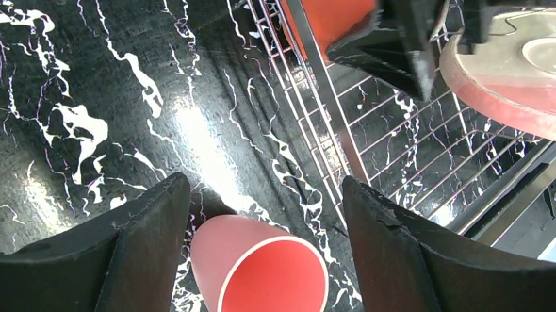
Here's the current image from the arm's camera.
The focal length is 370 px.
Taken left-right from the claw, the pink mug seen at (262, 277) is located 0.007 m left.
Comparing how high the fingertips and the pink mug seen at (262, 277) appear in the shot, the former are higher.
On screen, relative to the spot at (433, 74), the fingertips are lower.
